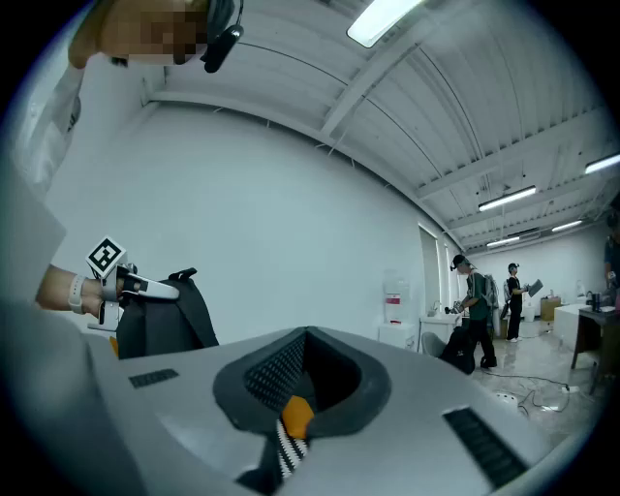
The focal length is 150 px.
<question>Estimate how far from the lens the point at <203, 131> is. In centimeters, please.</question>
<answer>Roughly 88.2 cm</answer>
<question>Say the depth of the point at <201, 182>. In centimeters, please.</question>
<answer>Roughly 84.2 cm</answer>
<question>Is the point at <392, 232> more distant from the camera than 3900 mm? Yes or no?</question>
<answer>No</answer>
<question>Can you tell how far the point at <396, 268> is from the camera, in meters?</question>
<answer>Roughly 1.620 m</answer>
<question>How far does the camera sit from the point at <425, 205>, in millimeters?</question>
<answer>Roughly 2135 mm</answer>
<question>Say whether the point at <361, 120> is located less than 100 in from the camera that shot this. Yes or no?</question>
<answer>Yes</answer>
